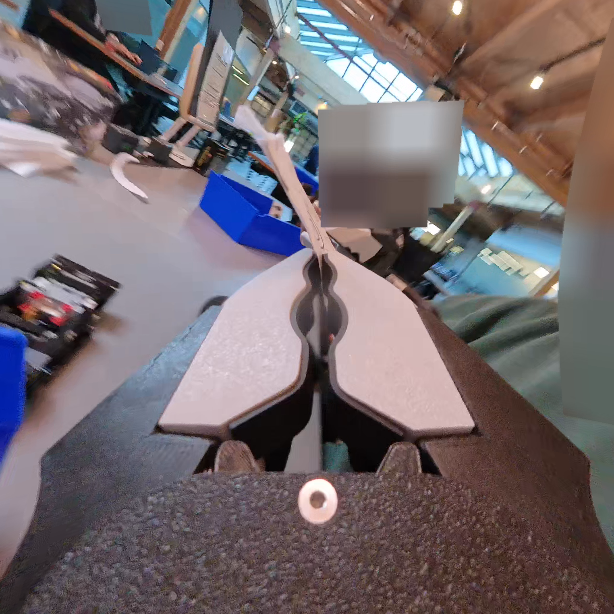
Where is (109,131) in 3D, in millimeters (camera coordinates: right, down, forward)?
(-482, -438, 792)

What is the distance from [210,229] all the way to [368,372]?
0.751 meters

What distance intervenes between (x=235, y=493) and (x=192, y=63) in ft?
4.310

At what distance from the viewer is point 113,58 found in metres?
2.542

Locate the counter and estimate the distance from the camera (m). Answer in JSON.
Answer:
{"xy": [104, 217], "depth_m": 0.511}

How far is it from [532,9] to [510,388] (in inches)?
170.69

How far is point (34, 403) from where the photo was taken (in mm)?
248

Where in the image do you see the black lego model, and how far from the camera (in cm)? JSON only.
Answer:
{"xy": [58, 297], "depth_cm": 30.1}

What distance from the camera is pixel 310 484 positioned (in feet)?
0.178

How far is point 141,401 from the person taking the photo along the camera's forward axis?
0.234ft

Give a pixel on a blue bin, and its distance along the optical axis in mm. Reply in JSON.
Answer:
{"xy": [242, 213], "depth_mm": 778}

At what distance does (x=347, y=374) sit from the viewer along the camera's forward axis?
7.6 cm

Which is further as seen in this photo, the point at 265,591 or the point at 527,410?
the point at 527,410

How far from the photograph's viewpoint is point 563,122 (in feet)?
12.029

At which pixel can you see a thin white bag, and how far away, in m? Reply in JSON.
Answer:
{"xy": [272, 150], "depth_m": 0.100}

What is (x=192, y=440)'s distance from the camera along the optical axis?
65mm

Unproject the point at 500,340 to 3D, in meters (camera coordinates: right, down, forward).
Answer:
(0.216, 0.034, 0.351)

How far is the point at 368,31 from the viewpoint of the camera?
4.297 meters

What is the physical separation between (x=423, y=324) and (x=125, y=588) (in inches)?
2.98
